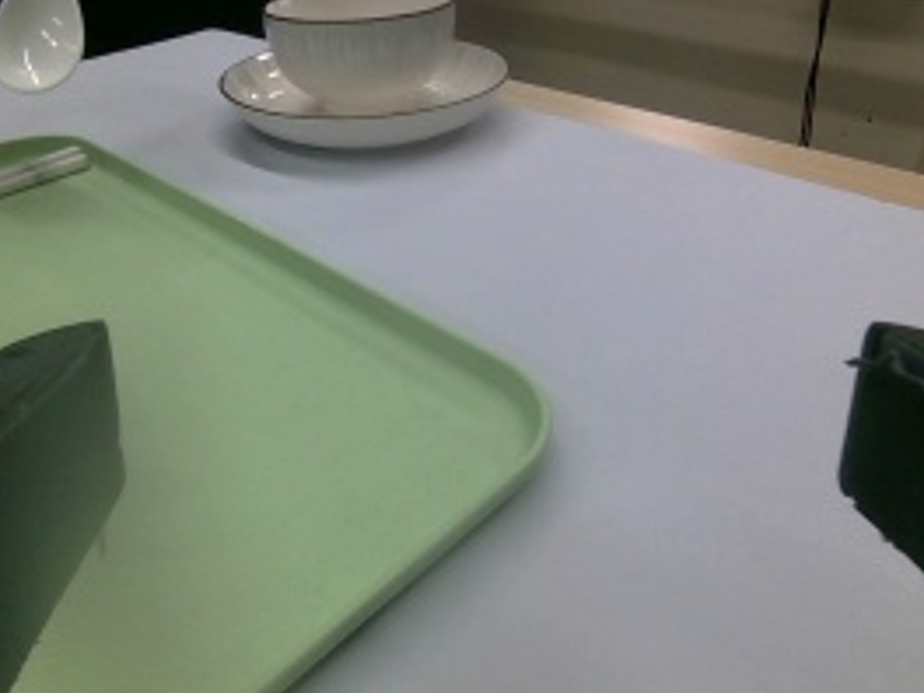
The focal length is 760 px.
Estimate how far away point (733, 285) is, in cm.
30.8
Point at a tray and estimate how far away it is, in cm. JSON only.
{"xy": [337, 432], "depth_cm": 23.7}
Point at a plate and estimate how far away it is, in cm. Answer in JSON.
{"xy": [404, 120], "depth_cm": 40.8}
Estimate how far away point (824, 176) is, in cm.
44.4
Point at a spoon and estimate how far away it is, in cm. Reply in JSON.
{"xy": [33, 43], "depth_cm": 35.3}
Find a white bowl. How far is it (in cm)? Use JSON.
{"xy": [358, 36], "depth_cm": 41.0}
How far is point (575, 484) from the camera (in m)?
0.222
